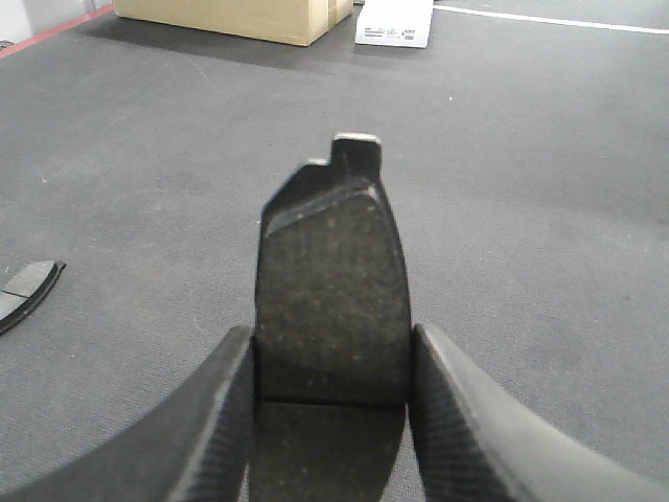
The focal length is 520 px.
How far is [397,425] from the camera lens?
0.12 meters

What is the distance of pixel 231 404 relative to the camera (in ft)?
0.30

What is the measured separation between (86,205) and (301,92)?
0.39m

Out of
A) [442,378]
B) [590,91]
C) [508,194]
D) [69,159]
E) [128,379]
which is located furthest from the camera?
[590,91]

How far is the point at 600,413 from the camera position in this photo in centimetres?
39.4

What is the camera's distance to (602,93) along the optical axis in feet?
2.80

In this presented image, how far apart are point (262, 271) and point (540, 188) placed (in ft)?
1.93

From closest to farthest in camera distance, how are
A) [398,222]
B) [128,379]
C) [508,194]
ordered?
[128,379]
[398,222]
[508,194]

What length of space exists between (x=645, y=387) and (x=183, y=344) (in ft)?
1.24

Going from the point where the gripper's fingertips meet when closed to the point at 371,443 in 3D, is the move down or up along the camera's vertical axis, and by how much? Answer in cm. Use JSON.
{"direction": "down", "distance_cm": 2.0}

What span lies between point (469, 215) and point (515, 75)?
441 millimetres

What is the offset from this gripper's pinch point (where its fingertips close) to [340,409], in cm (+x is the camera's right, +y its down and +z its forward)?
(0.1, 1.1, 0.1)

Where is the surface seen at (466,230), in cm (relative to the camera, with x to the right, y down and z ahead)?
(14.5, -0.4, 56.6)

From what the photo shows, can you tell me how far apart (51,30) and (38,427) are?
95.9cm

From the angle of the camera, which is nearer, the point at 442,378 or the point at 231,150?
the point at 442,378

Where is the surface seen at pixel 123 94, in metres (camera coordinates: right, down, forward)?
(-0.335, -0.222, 0.828)

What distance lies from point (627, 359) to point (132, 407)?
15.77 inches

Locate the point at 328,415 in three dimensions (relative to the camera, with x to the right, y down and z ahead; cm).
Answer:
(-0.1, 4.3, 12.1)

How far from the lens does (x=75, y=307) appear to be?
0.47m

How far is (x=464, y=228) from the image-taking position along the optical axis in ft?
1.87

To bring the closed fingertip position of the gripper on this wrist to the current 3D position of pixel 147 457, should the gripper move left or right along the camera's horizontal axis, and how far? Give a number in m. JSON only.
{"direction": "left", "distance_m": 0.024}

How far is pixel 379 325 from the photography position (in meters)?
0.12

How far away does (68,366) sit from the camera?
42.2 cm

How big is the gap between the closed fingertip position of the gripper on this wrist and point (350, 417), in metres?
0.01

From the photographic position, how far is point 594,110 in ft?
2.64

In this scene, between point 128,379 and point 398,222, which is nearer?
point 128,379
